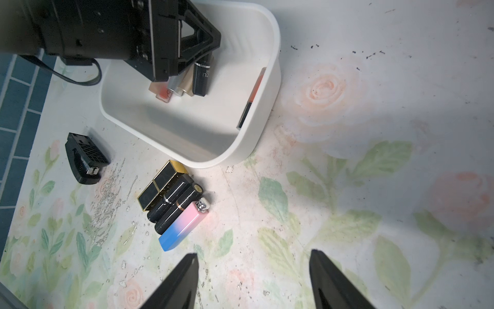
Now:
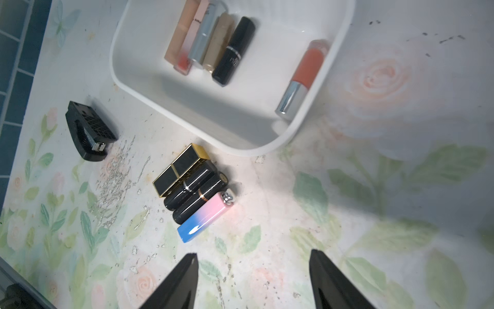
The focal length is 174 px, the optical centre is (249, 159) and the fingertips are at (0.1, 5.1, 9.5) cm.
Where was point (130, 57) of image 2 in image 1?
[117, 91]
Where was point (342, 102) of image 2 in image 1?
[294, 113]
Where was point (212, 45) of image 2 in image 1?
[186, 77]
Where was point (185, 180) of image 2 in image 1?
[164, 193]
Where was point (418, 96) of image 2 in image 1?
[354, 103]
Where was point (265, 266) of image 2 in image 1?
[237, 267]
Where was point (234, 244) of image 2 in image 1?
[210, 249]
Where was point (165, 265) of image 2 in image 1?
[150, 276]
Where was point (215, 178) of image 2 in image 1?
[191, 189]
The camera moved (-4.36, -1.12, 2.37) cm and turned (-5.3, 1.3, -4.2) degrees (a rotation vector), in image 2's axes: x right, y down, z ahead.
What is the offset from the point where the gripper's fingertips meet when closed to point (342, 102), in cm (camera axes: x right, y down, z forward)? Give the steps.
Match in image 1: (294, 113)
Lens distortion: small
With the camera's turn undone = (294, 113) rotated by (5.3, -1.3, 4.2) degrees = (295, 99)
Shift in x = 295 - 342 = -47 px
Pixels from centre = 295 - 249 = 46 px
Depth = (focal length * move right - pixels from centre * move ahead) / shift = (174 * (-4.36) - 46 * 2.37) / (-47) = (-758.64 - 109.02) / (-47) = -867.66 / (-47) = 18.5 cm
Right of the camera: about 9.9 cm
Down from the camera: about -5.7 cm
From the fingertips = (right, down, depth) - fingertips = (9.9, -5.7, 18.5) - (0.1, 5.1, 9.5) = (9.8, -10.8, 9.0) cm
If I closed now, would that point be between the fingertips? no
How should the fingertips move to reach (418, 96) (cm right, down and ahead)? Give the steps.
Match in image 1: (354, 103)
Lens distortion: small
With the camera's turn undone = (354, 103) rotated by (5.3, -1.3, 4.2) degrees = (356, 94)
Shift in x = 356 - 418 = -62 px
Pixels from centre = 356 - 249 = 107 px
Depth = (focal length * move right - pixels from centre * move ahead) / shift = (174 * (-4.36) - 107 * 2.37) / (-62) = (-758.64 - 253.59) / (-62) = -1012.23 / (-62) = 16.3 cm
Right of the camera: about 15.9 cm
Down from the camera: about -5.6 cm
From the fingertips = (right, down, depth) - fingertips = (15.9, -5.6, 16.3) - (0.1, 5.1, 9.5) = (15.8, -10.7, 6.8) cm
If I closed now, would that point be between the fingertips? no
